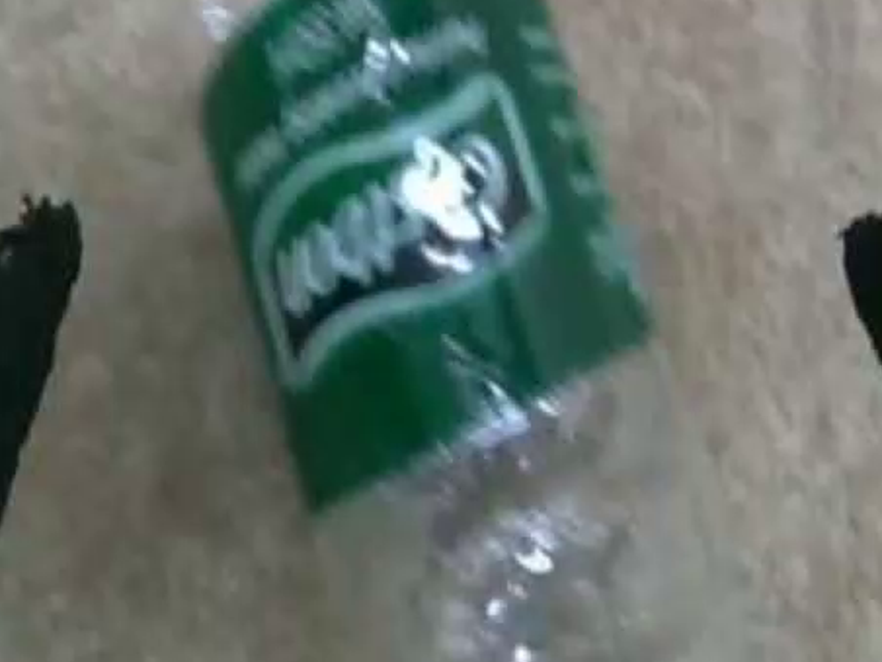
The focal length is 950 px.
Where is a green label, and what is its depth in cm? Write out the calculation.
Location: (400, 149)
Edge pixels: (243, 256), (590, 142)
Apparent size = sqrt((590 - 243)^2 + (256 - 142)^2) = 365 px
Actual size: about 5.3 cm
Distance = focal length * actual size / apparent size = 950 * 5.3 / 365 = 13.8 cm
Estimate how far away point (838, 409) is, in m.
0.21
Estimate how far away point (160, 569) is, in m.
0.16
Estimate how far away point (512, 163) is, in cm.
13.3
